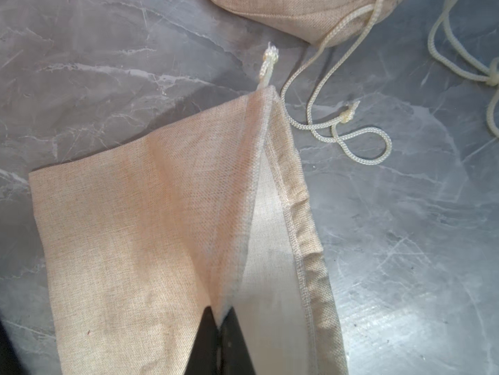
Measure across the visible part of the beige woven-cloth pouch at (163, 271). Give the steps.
Physical size ≈ 24.2 cm
Opposite edges: (50, 295), (318, 239)
Size in the image = √((318 − 50)² + (295 − 239)²) = 274 px
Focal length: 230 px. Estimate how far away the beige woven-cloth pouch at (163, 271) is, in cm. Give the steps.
Depth = focal length × physical size ÷ size in the image = 230 × 24.2 ÷ 274 = 20.3 cm
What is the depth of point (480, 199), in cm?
17.3
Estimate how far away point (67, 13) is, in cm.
22.9
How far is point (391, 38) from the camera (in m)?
0.187
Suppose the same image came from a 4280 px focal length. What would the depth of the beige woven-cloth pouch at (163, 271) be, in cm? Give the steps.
Depth = focal length × physical size ÷ size in the image = 4280 × 24.2 ÷ 274 = 378.0 cm
